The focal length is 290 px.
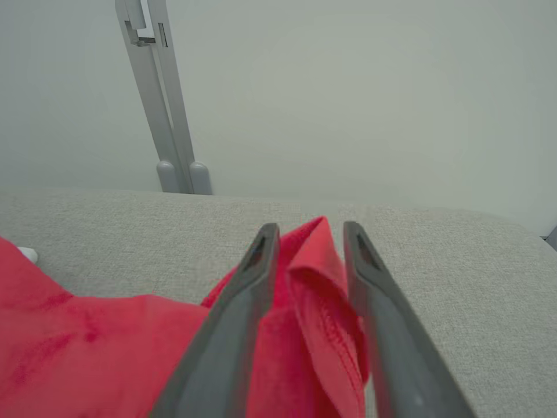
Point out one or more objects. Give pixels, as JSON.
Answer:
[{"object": "garment", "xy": [313, 302]}]

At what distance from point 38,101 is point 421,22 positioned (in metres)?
0.714

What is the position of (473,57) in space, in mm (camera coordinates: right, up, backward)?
(338, 263, -462)

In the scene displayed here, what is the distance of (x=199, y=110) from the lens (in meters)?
0.564

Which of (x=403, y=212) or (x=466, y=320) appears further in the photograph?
(x=403, y=212)

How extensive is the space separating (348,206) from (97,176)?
60.0cm

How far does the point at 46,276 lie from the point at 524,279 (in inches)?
16.70

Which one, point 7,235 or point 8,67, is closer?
point 7,235

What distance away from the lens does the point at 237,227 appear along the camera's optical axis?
0.307m

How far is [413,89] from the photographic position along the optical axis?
0.505 meters

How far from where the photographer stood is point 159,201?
1.161 ft

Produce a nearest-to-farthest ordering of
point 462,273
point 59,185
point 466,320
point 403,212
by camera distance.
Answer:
point 466,320, point 462,273, point 403,212, point 59,185

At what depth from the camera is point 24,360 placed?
17.6 centimetres

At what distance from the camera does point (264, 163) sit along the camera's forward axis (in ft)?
2.067

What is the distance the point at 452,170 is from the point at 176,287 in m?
0.614

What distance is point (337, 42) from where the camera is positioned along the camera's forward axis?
468 mm

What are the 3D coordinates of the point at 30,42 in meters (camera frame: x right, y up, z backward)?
(-0.428, 0.288, -0.499)

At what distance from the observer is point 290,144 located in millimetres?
595
